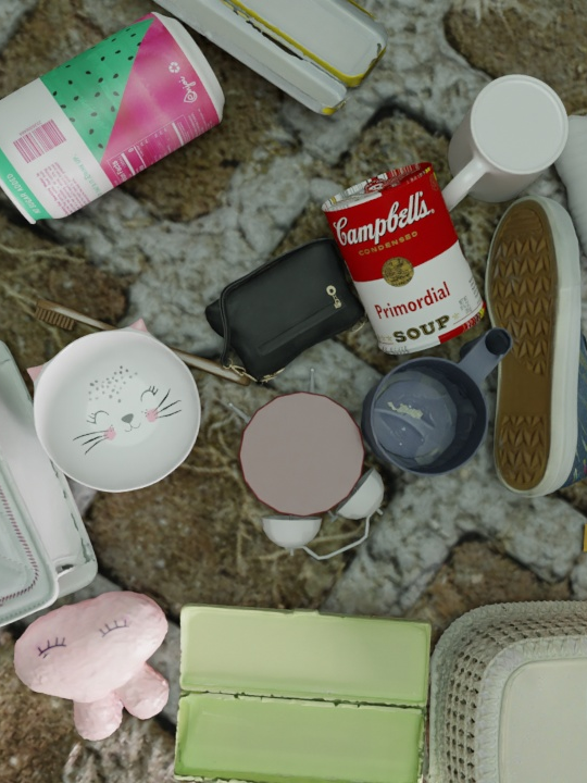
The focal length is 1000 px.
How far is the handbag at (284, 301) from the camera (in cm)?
75.5
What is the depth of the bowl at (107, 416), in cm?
73.0
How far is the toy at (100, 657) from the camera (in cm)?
72.5
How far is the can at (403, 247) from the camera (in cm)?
73.8
